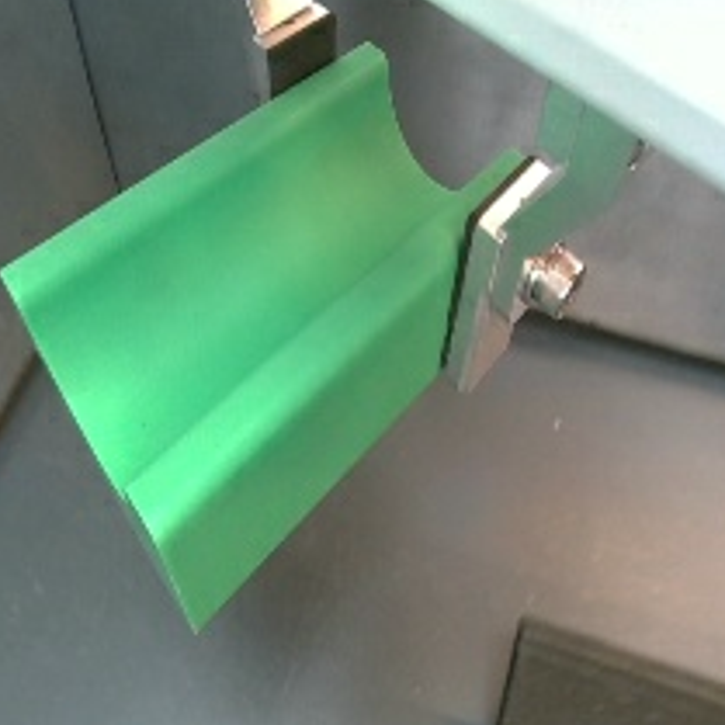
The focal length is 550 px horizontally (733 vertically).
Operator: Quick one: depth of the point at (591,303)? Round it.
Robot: About 25 centimeters.
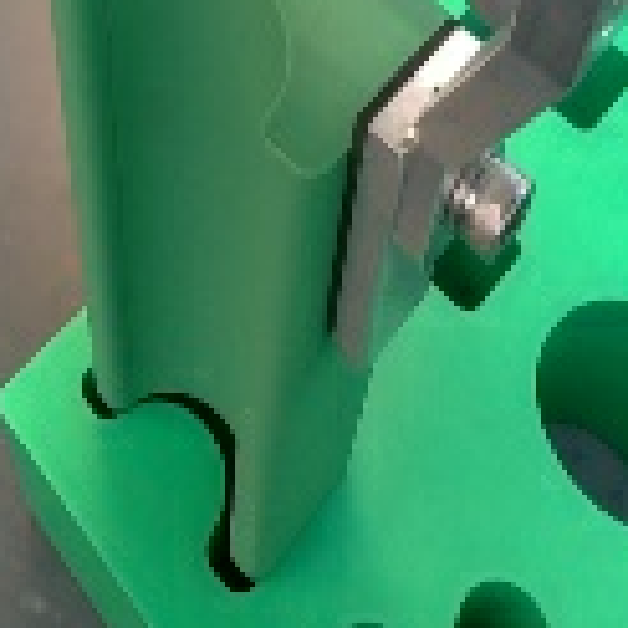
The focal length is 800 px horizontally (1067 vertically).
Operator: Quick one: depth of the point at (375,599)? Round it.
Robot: About 19 centimeters.
